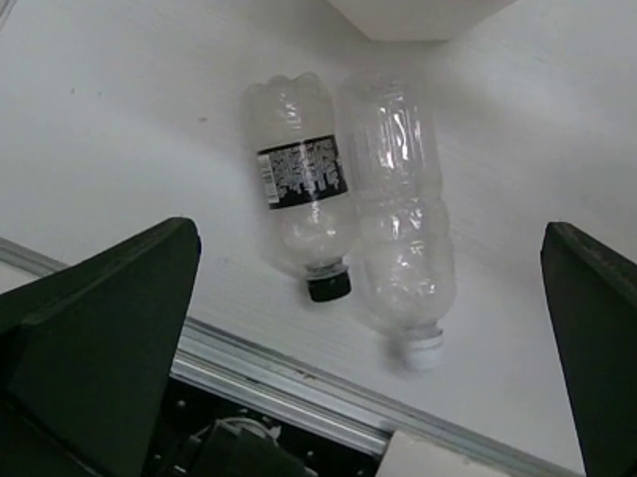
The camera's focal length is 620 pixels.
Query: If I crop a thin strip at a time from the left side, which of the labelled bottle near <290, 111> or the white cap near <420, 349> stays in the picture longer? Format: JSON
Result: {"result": "the white cap"}
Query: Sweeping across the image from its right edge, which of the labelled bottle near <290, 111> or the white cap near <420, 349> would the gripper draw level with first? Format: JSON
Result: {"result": "the white cap"}
